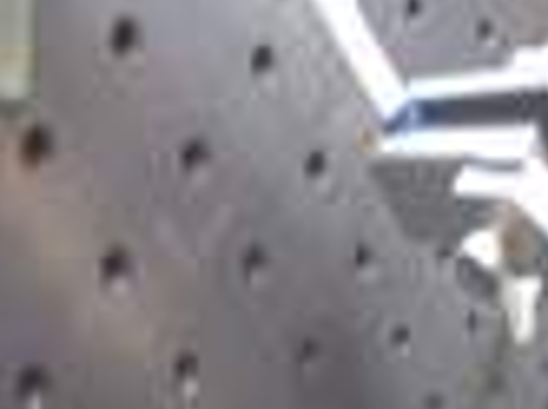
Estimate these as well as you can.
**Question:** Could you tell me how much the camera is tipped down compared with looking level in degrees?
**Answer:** ~51 degrees.

